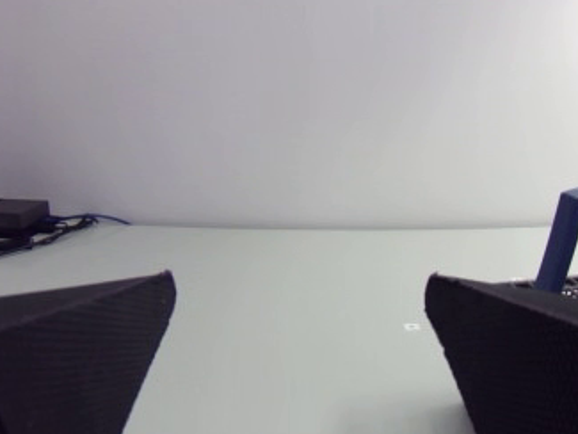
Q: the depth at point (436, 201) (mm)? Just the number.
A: 805
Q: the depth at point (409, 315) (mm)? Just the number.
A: 474
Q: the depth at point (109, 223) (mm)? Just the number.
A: 814
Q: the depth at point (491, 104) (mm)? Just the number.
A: 744
